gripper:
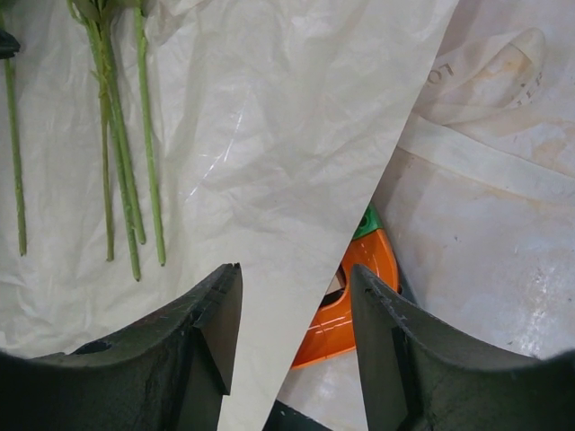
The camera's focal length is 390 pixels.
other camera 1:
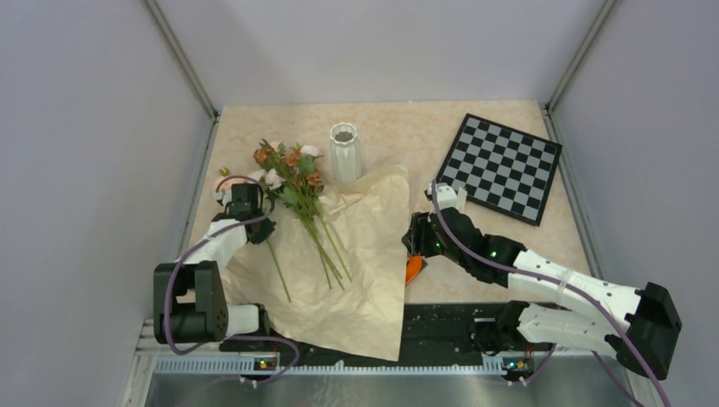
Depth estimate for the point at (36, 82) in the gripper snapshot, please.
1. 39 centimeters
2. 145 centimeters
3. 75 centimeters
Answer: 1
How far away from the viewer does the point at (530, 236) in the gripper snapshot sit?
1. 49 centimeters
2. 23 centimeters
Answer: 2
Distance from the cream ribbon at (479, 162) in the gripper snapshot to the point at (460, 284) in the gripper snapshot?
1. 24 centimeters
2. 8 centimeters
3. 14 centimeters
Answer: 2
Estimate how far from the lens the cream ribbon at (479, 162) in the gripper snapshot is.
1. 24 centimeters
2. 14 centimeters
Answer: 1
